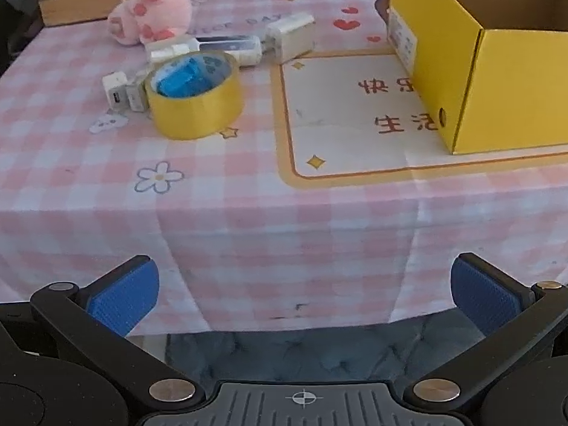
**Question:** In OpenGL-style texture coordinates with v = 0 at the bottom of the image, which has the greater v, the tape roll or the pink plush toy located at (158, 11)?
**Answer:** The pink plush toy

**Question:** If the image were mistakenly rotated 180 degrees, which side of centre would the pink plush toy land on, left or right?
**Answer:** Right

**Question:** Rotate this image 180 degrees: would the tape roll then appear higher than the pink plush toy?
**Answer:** Yes

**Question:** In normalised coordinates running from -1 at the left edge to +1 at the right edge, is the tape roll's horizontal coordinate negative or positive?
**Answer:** Negative

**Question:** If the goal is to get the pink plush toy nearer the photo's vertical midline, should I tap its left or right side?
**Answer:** Left

